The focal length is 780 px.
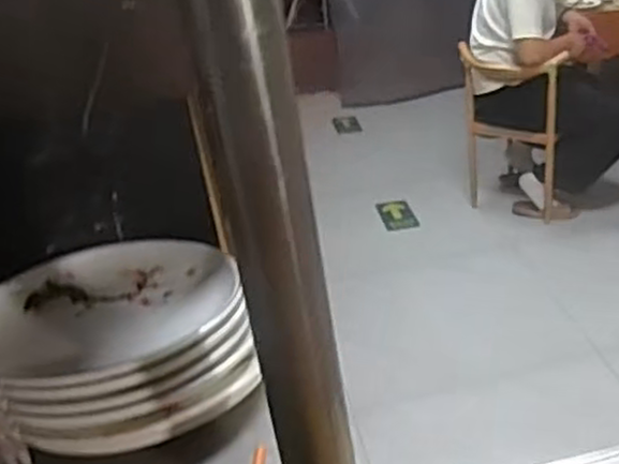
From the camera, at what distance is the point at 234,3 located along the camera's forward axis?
1.002 ft

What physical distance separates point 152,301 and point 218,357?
0.092 metres

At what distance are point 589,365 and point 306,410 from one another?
172.5 cm

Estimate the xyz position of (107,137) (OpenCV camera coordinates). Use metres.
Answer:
(-0.138, -0.066, 0.613)

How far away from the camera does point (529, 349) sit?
77.56 inches

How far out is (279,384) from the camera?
381 millimetres

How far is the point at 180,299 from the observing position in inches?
22.65

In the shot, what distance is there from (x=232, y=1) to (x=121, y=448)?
0.286 m

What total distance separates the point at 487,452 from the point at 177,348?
5.273 ft

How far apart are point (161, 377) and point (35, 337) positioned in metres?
0.107

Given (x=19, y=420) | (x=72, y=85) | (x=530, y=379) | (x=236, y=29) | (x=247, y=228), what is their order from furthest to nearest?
(x=530, y=379), (x=72, y=85), (x=19, y=420), (x=247, y=228), (x=236, y=29)

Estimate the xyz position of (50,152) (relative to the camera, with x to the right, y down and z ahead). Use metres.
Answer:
(-0.175, -0.054, 0.613)

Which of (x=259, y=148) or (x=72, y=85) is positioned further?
(x=72, y=85)

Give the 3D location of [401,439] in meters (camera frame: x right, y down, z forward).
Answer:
(0.246, 0.556, 2.053)

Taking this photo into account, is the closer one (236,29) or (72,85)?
(236,29)

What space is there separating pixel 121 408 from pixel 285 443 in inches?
4.98

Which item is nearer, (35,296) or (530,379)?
(35,296)

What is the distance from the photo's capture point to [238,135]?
0.327 m

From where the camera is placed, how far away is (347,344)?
221.4 cm

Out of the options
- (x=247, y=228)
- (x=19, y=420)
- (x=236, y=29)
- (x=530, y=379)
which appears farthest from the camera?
(x=530, y=379)

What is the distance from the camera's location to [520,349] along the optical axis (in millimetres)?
1980

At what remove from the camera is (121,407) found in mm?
481

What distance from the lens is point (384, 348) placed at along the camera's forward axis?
2.147 meters
